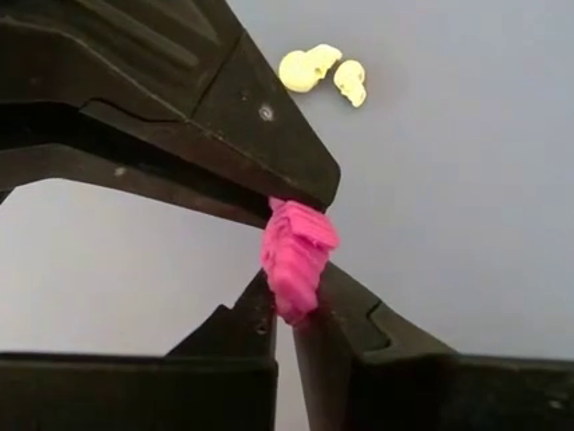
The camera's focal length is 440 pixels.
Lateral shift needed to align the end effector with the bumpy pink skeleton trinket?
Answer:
Right by 0.4 centimetres.
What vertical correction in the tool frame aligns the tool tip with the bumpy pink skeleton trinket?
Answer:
Up by 1.2 centimetres.
